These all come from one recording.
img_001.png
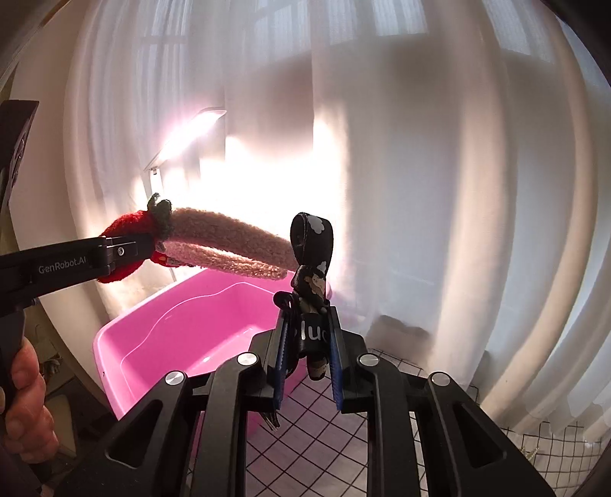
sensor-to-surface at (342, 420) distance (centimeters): 32.2
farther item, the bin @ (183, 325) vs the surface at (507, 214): bin @ (183, 325)
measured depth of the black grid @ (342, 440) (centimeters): 29.0
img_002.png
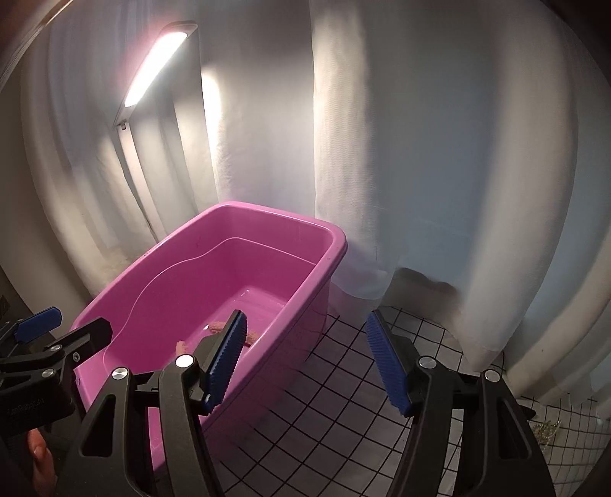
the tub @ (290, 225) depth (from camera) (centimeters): 31.9
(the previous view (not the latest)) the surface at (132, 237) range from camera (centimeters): 12.8
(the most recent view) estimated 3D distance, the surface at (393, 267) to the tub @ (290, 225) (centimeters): 15.3
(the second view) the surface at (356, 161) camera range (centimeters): 22.4
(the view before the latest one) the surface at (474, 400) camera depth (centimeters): 29.9
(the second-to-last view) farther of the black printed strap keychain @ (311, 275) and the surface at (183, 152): surface at (183, 152)
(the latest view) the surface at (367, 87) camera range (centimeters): 16.8
